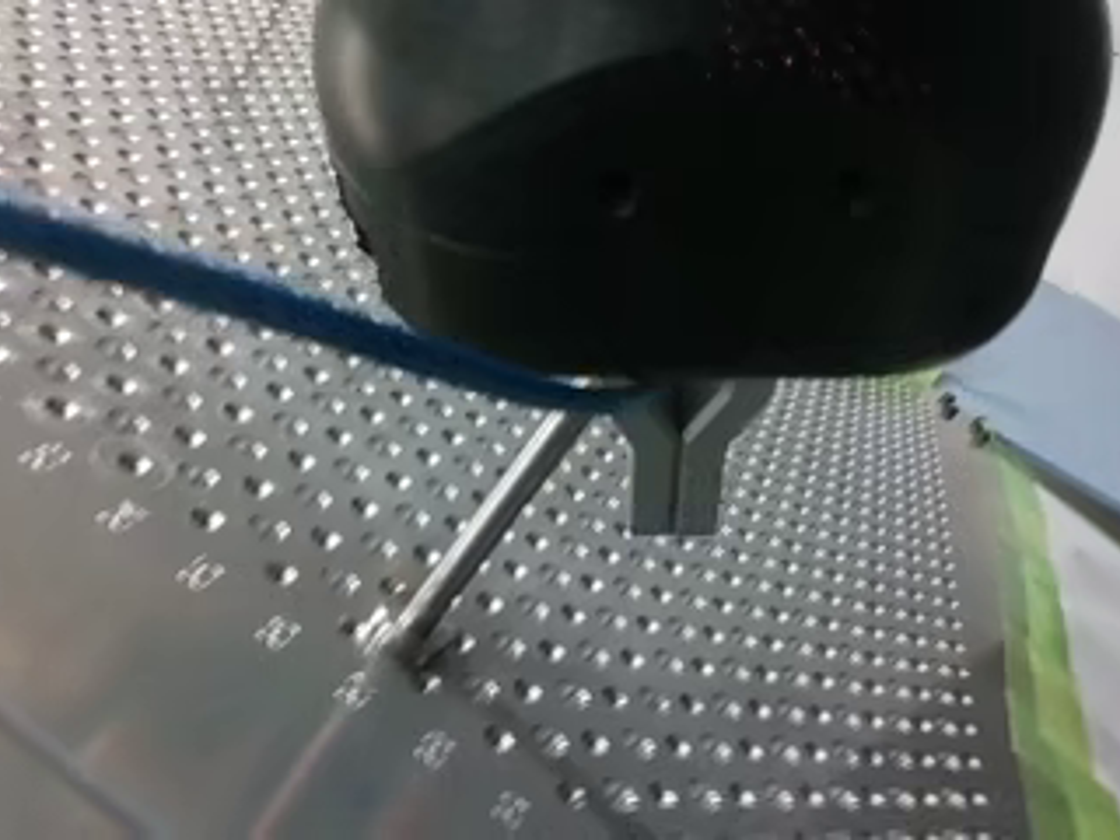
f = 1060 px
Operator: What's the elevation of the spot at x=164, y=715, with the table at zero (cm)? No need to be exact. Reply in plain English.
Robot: It's 0 cm up.
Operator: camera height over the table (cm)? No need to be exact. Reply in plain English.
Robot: It's 15 cm up.
